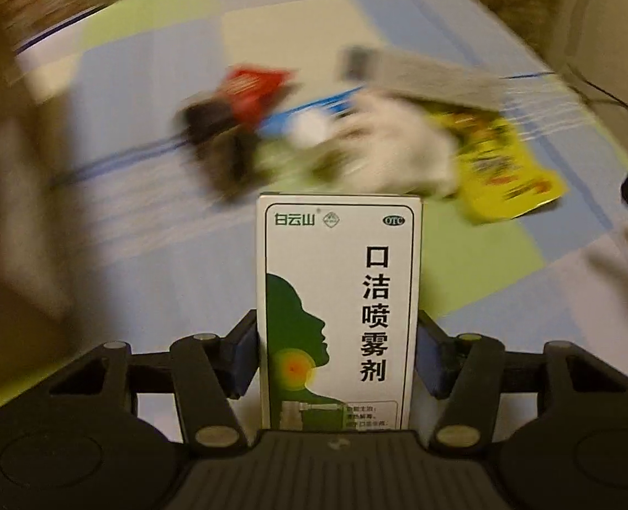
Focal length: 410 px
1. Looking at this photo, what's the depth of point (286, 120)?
I'd say 11.2 inches.
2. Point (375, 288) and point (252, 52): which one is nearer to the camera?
I'd say point (375, 288).
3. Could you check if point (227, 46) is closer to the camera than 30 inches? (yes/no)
Yes.
